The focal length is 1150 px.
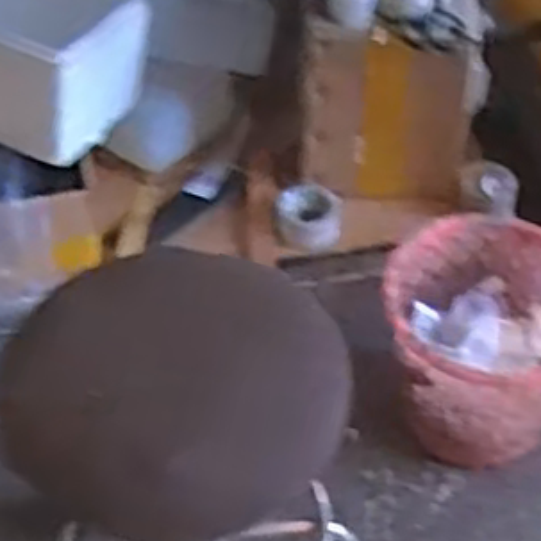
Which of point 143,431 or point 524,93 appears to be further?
point 524,93

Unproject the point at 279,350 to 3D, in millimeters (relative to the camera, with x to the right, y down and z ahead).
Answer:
(8, 73, 1054)

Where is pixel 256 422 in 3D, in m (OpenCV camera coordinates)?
(-0.013, 0.138, 1.060)

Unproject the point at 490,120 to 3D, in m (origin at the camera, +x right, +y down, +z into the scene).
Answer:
(0.367, -0.251, 1.902)

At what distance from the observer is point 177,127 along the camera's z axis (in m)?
1.746

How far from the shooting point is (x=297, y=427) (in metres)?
1.092

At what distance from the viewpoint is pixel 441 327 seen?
4.840 ft

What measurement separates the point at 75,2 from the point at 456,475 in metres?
0.851

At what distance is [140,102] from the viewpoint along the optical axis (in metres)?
1.690

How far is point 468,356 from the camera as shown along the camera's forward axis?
1486mm

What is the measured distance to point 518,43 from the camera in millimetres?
1812

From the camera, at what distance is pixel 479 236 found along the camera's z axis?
157.4 centimetres

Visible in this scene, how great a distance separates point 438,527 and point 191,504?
1.892 ft

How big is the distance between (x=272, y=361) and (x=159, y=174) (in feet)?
2.490

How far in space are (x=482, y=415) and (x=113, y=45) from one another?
69.4cm

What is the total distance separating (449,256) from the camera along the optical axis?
1567 mm

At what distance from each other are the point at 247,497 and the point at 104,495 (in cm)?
14.2

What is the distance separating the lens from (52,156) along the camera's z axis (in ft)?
5.095

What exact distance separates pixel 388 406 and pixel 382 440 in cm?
4.9
